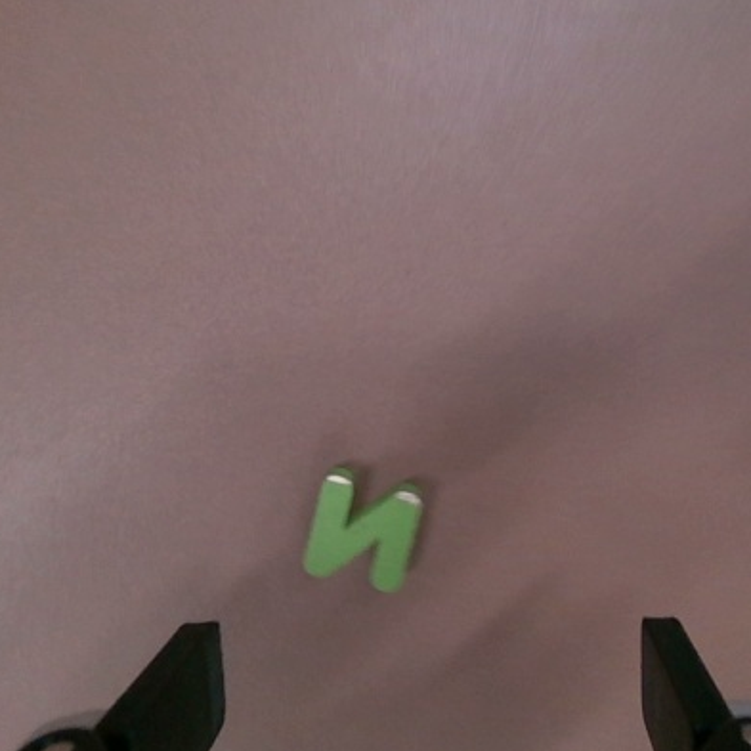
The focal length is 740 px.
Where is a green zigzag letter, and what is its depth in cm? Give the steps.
Location: (385, 526)
Endpoints: (317, 519), (413, 542)
Size in pixels = sqrt((413 - 317)^2 + (542 - 519)^2) = 99 px
True size: about 2.9 cm
Depth = focal length * true size / size in pixels = 740 * 2.9 / 99 = 21.7 cm
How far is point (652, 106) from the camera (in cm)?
21.3
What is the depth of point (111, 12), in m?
0.198
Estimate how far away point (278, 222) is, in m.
0.210
